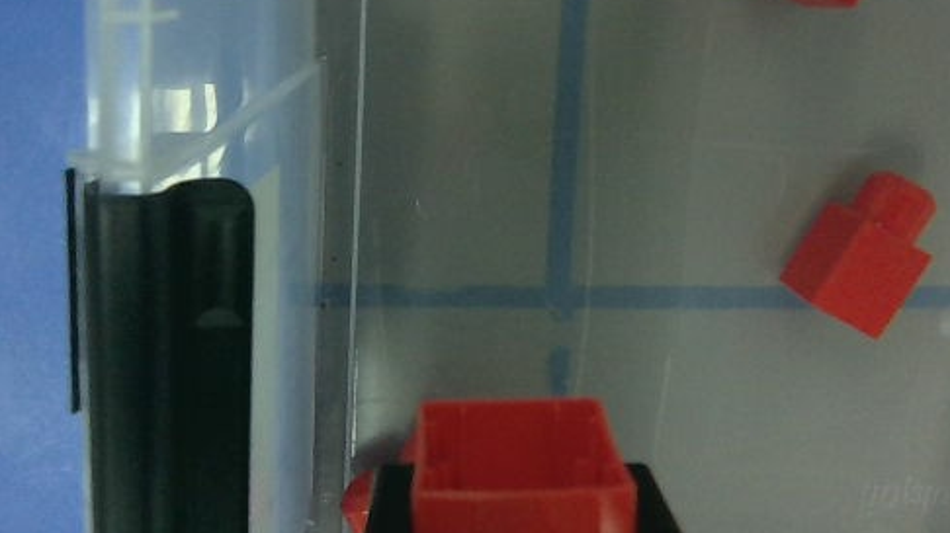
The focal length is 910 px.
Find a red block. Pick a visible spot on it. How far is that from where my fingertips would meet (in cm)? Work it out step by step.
Where the fingertips would meet: at (511, 517), depth ≈ 16.0 cm
Red block: at (859, 266), depth ≈ 32.2 cm
Ahead = object depth - fingertip depth = 32.2 - 16.0 = 16.2 cm
Right of the fingertips ≈ 13.6 cm
Down from the fingertips ≈ -3.1 cm
Distance = √(ahead² + right² + down²) = √(16.2² + 13.6² + (-3.1)²) = 21.4 cm
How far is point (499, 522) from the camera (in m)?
0.13
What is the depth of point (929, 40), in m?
0.34
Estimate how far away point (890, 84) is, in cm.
34.2
